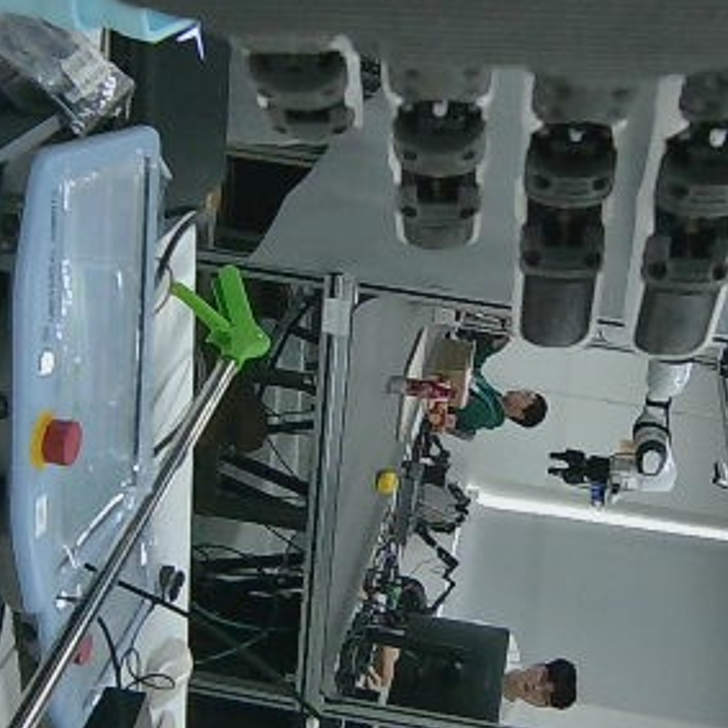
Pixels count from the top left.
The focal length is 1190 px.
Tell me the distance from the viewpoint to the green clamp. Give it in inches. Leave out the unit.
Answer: 48.8
